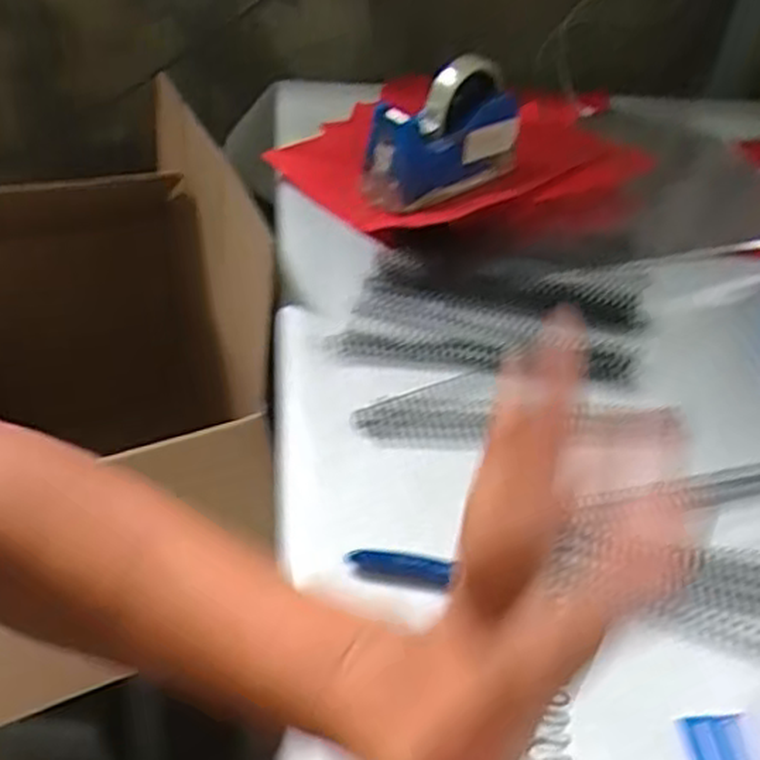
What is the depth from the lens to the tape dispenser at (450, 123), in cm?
72.3
